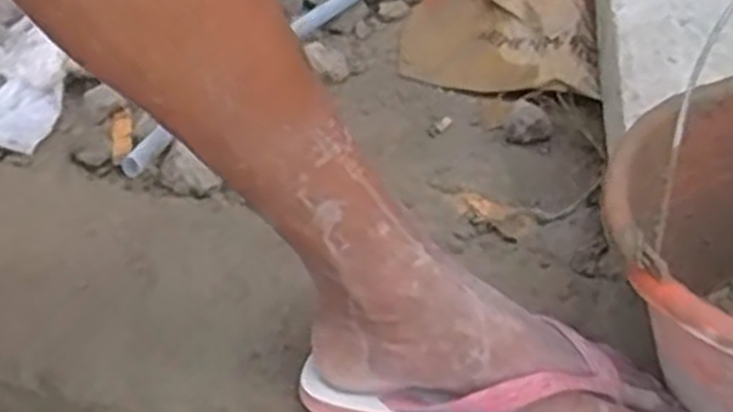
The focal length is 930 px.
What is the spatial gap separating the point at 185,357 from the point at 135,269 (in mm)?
105

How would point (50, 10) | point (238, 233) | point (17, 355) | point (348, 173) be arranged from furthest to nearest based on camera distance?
point (238, 233) > point (17, 355) > point (348, 173) > point (50, 10)

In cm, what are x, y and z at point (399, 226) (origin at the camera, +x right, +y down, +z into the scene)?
(1.9, 1.2, 53.8)

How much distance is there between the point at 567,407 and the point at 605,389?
26 millimetres

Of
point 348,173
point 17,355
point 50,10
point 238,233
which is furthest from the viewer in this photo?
point 238,233

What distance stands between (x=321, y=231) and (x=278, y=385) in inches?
5.68

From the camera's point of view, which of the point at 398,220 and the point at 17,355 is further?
the point at 17,355

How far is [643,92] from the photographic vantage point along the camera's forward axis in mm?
706

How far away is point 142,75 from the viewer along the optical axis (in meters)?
0.438

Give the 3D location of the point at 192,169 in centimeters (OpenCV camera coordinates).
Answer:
(-15.2, -3.3, 84.1)

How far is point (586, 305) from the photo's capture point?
2.149 feet

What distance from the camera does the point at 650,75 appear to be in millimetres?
718

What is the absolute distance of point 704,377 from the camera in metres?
0.508

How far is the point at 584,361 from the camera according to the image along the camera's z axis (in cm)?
55.9

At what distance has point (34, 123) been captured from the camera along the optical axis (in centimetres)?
94.6

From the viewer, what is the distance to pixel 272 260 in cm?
70.6

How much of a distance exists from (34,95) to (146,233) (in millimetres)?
305

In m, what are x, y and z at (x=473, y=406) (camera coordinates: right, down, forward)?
(0.063, 0.118, 0.549)

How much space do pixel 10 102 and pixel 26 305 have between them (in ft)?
1.094

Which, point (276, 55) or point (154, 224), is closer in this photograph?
point (276, 55)

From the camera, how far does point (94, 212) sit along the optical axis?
2.550 feet

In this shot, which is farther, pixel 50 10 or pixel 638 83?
pixel 638 83

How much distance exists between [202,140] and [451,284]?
0.556ft
